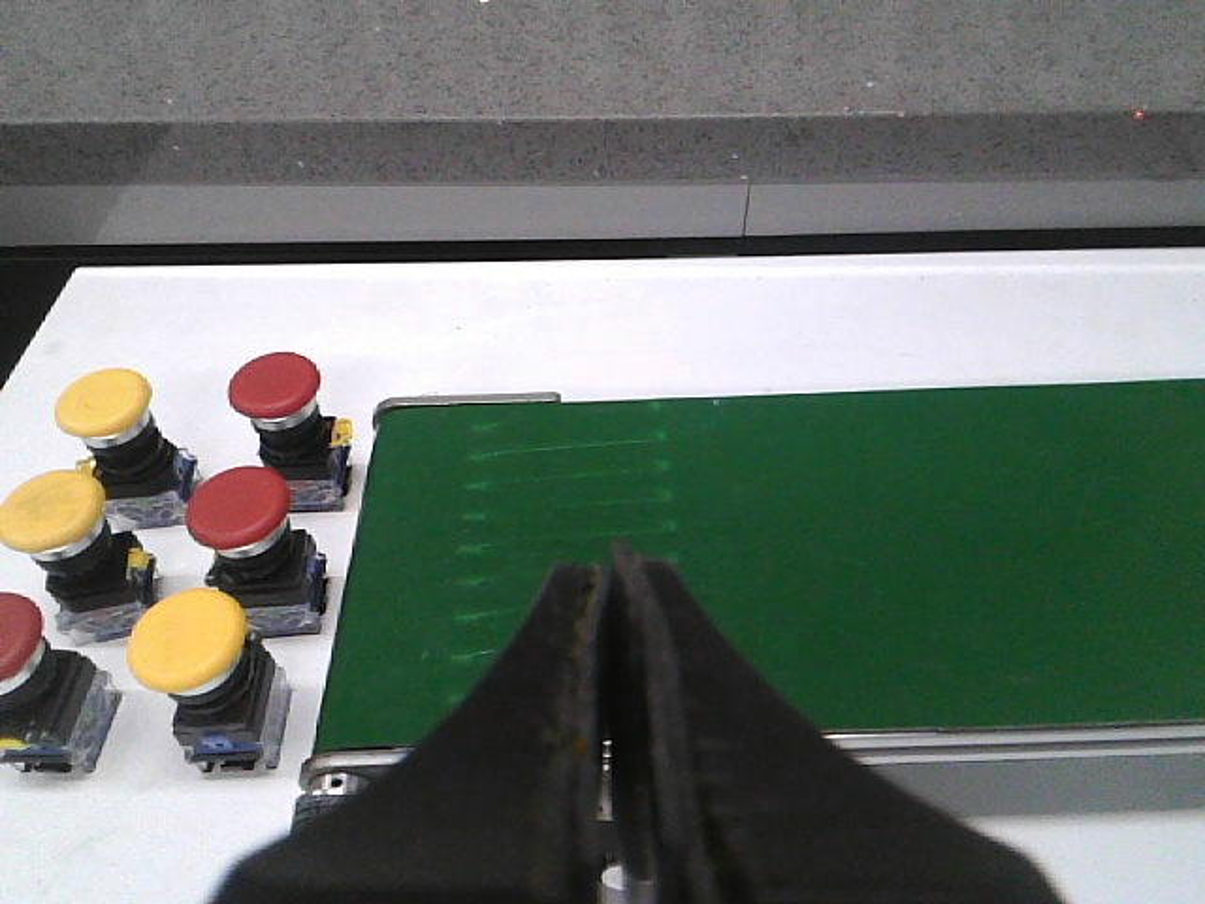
the red button breadth - 3.7 centimeters
which farther the green conveyor belt or the white bench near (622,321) - The white bench
the red button depth value - 34.7 centimeters
